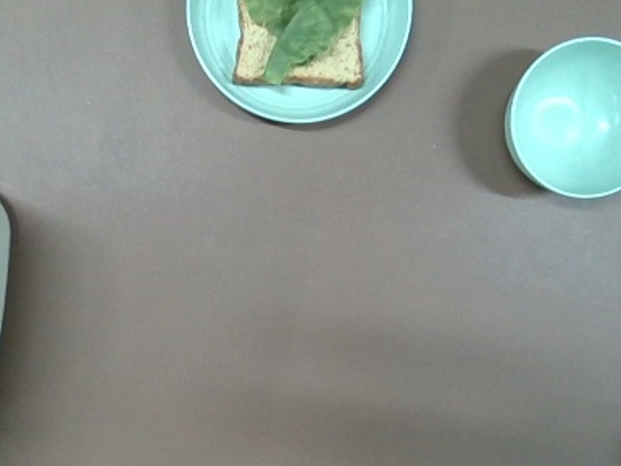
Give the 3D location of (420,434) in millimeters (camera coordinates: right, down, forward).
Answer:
(107, 198, 614)

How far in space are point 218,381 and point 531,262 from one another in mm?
321

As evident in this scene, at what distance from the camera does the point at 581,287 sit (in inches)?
24.77

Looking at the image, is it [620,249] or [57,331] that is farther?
[620,249]

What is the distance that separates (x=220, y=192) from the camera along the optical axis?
587mm

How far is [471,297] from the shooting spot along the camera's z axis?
61.7 cm

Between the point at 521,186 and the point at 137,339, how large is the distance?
392mm

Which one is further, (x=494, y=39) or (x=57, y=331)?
(x=494, y=39)

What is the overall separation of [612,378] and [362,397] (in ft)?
0.81

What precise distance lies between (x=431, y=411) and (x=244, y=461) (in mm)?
189

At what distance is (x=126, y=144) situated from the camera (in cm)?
57.6

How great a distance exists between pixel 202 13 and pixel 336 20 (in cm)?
11.9

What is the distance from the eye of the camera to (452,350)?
0.62 m

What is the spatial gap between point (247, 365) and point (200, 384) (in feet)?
0.16

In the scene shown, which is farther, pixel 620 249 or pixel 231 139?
pixel 620 249

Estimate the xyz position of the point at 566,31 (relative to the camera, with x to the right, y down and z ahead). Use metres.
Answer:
(0.234, -0.185, 0.622)

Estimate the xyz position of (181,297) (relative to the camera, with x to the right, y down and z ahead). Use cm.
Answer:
(-12.3, 6.2, 58.4)

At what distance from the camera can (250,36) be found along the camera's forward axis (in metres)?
0.57

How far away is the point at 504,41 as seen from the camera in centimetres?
61.5

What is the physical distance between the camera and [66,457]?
0.57 m

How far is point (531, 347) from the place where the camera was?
625 millimetres
